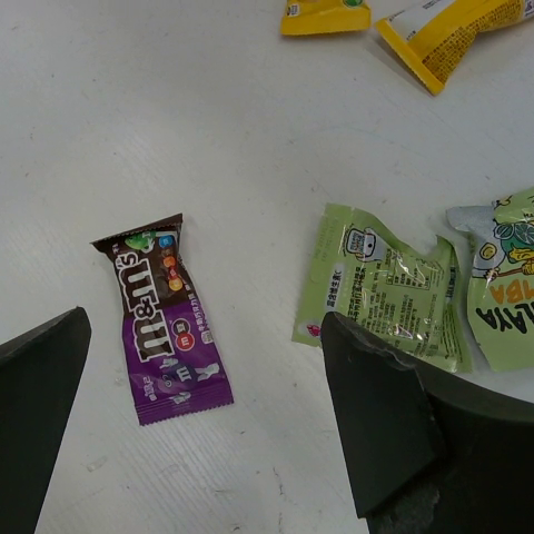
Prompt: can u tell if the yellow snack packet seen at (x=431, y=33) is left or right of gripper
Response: right

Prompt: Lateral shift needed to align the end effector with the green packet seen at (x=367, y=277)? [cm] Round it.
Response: right: 9 centimetres

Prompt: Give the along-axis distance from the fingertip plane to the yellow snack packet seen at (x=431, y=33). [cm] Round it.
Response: ~23 centimetres

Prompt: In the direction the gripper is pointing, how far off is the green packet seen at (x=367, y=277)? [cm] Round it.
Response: ~8 centimetres

